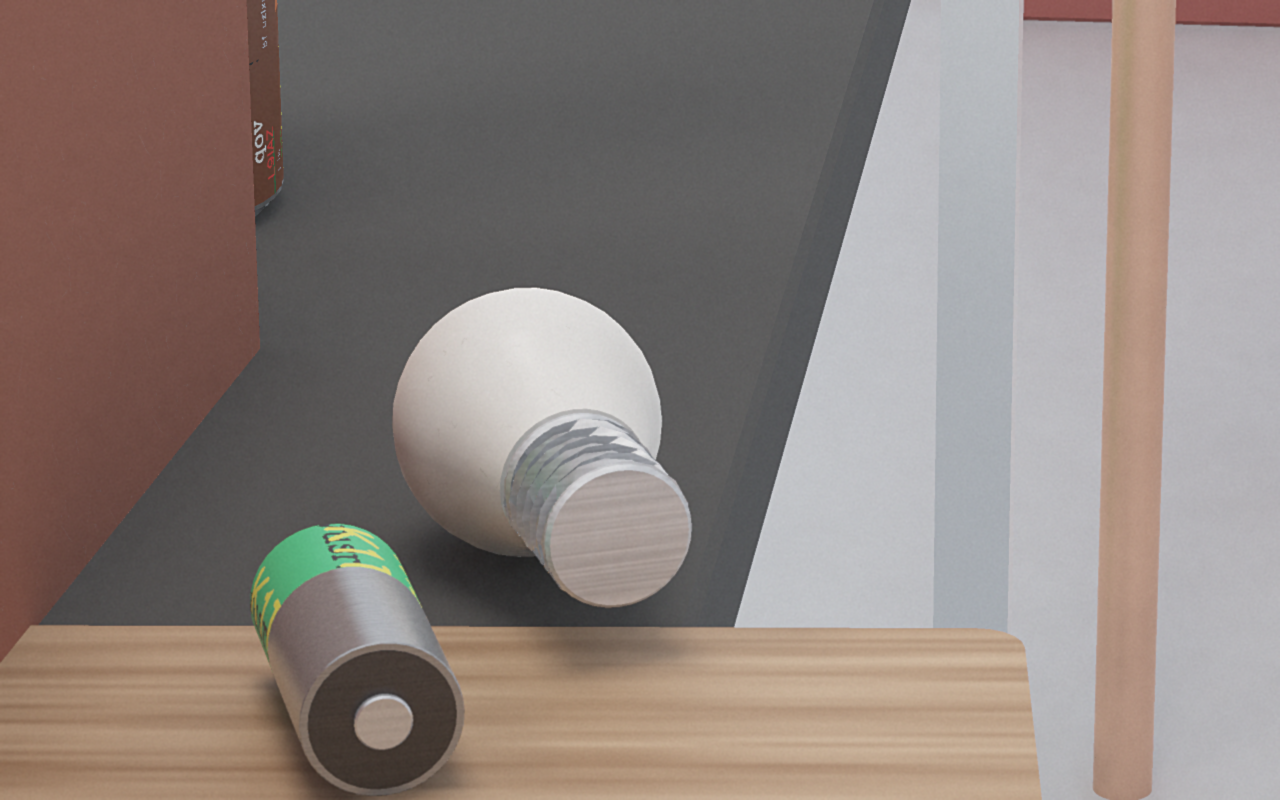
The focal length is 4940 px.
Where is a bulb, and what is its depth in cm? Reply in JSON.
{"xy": [543, 443], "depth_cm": 81.7}
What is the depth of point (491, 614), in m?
0.837
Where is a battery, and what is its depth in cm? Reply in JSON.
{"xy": [356, 660], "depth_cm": 75.8}
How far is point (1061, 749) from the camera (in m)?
2.379
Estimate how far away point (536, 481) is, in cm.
81.0
